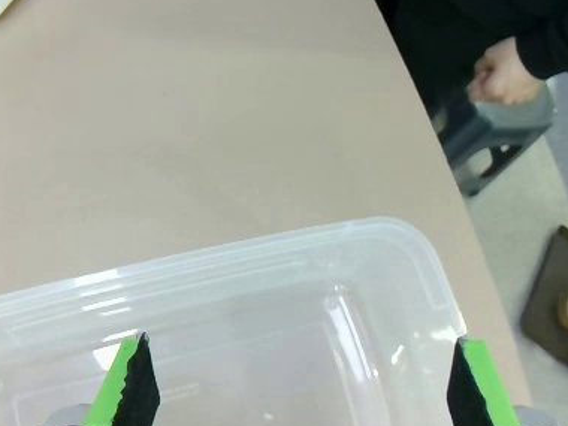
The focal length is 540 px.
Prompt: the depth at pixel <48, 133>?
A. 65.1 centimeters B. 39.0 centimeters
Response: B

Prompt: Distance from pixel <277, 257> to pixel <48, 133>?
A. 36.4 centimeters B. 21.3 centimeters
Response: B

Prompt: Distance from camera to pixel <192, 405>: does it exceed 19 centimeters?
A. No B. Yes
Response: B

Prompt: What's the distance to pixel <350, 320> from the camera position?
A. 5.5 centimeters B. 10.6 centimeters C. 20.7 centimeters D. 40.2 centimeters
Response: D

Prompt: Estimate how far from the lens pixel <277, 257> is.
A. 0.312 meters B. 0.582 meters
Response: A

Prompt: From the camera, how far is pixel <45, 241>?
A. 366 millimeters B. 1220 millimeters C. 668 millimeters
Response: A

